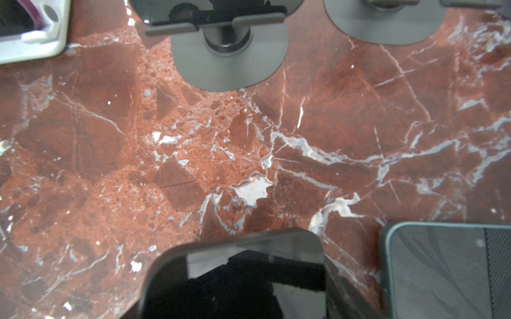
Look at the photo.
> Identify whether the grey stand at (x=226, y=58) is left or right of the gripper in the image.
Left
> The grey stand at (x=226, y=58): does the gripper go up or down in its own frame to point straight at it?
Up
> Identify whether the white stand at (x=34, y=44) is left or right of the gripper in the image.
Left
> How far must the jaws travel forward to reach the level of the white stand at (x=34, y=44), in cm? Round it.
Approx. 8 centimeters
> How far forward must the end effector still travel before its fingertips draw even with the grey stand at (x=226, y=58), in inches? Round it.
Approx. 3 inches
